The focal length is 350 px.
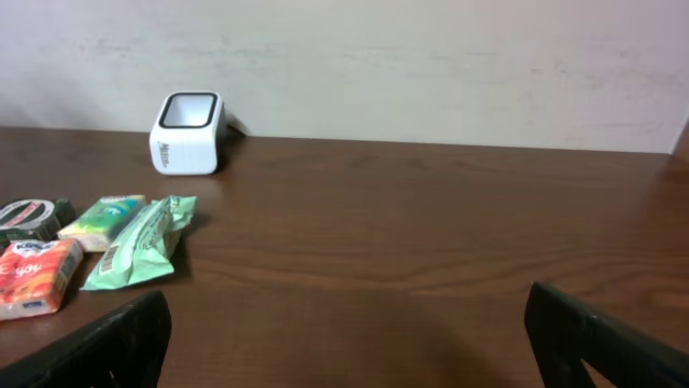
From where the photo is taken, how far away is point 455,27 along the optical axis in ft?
1.702

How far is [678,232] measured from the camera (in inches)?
15.89

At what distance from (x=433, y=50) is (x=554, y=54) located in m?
0.187

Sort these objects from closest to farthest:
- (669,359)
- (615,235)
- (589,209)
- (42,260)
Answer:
1. (669,359)
2. (42,260)
3. (615,235)
4. (589,209)

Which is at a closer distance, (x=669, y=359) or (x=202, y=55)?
(x=669, y=359)

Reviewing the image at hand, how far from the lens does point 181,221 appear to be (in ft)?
1.176

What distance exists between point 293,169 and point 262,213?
4.65 inches

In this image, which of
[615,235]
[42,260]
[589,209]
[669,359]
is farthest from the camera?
[589,209]

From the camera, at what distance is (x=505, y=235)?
0.392 meters

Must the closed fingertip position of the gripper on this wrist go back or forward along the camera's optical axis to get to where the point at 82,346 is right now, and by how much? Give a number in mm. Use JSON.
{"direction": "back", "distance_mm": 28}

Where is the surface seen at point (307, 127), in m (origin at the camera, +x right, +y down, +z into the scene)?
(-0.059, -0.113, 0.610)

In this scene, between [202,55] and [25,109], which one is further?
[25,109]

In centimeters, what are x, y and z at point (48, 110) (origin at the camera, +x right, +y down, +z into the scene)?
(-51.8, -14.5, 61.3)

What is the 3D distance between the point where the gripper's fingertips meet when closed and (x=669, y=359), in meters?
0.067

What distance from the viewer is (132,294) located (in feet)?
1.004

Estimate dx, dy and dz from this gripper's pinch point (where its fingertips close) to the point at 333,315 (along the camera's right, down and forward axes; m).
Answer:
(-0.007, 0.068, 0.199)

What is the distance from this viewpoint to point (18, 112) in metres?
0.618

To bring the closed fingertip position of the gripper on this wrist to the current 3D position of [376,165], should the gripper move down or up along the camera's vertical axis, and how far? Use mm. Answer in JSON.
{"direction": "up", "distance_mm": 76}

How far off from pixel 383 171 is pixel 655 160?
0.464 meters

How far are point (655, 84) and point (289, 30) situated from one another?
58.1cm

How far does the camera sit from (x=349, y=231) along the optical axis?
1.291ft

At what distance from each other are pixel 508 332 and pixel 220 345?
23.0cm

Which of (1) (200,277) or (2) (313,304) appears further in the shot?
(1) (200,277)

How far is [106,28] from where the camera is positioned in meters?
0.540

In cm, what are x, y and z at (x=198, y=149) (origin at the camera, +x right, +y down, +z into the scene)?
(-19.3, -5.8, 47.1)

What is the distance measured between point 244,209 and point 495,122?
1.430ft

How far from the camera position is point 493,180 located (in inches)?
19.71
